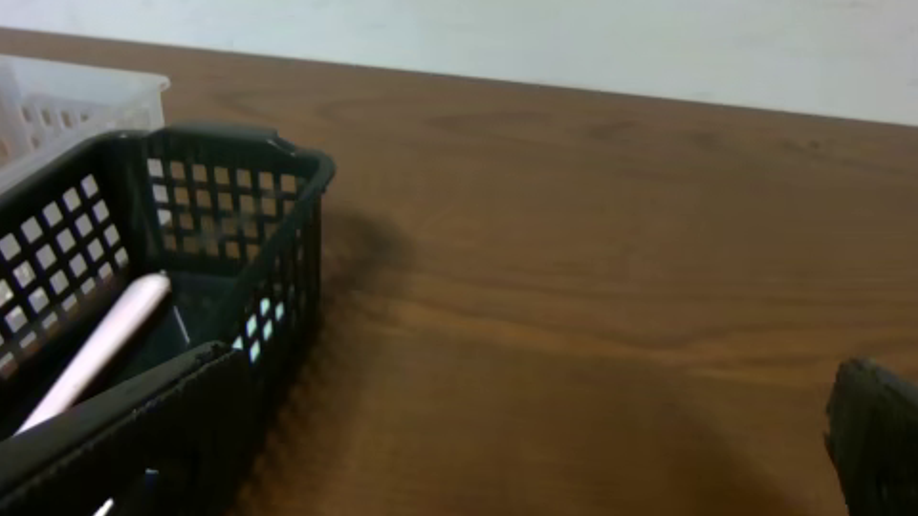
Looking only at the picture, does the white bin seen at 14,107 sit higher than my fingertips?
Yes.
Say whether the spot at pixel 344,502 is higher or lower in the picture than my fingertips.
The spot at pixel 344,502 is lower in the picture.
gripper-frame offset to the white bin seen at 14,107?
The gripper should go 31.1 cm to the left, 4.5 cm down and 27.5 cm forward.
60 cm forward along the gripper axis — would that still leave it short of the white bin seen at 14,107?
no
